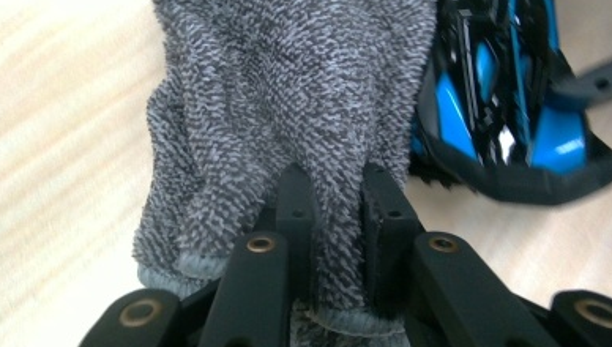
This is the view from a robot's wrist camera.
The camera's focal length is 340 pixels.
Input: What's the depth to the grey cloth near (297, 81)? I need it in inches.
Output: 3.5 in or so.
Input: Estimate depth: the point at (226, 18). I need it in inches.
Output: Estimated at 3.7 in.
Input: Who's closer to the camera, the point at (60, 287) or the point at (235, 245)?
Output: The point at (235, 245), by the look of it.
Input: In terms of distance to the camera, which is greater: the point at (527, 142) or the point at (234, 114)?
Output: The more distant is the point at (527, 142).
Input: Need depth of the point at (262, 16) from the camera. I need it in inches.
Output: Looks like 3.6 in.
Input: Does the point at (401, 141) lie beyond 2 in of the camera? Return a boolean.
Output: true
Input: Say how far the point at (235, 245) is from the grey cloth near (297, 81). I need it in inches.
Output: I'd say 1.8 in.
